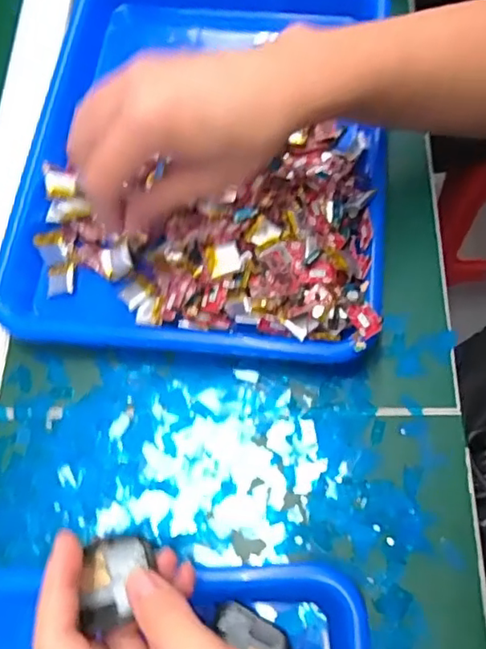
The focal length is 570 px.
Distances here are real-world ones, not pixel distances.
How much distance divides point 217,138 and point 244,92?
28 mm

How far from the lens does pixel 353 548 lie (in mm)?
328

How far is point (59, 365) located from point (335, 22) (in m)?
0.359

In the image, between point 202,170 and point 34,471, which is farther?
point 34,471

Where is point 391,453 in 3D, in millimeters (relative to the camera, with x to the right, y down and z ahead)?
(94, 81, 348)

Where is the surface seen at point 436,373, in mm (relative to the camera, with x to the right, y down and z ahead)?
(128, 33, 365)

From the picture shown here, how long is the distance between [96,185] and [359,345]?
17.3cm

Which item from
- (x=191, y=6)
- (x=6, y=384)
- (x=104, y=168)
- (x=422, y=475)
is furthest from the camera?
(x=191, y=6)

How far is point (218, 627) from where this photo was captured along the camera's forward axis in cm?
30.5

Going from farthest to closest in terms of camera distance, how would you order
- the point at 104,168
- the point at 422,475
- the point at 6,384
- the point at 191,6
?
the point at 191,6 → the point at 6,384 → the point at 422,475 → the point at 104,168

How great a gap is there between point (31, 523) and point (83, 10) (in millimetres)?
408

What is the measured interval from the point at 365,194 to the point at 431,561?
0.768ft

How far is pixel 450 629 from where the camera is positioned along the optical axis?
307 mm

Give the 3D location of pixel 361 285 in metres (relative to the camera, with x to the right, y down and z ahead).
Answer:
(0.076, -0.025, 0.360)

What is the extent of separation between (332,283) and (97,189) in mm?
152

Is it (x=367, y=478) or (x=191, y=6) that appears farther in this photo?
(x=191, y=6)

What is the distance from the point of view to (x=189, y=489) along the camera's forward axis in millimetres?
348

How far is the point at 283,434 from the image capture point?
0.357m

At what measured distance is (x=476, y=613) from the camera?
31.0 cm

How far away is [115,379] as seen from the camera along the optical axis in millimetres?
381

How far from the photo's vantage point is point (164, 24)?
1.663 ft

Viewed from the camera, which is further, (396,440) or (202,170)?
(396,440)

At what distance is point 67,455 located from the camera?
0.360 metres
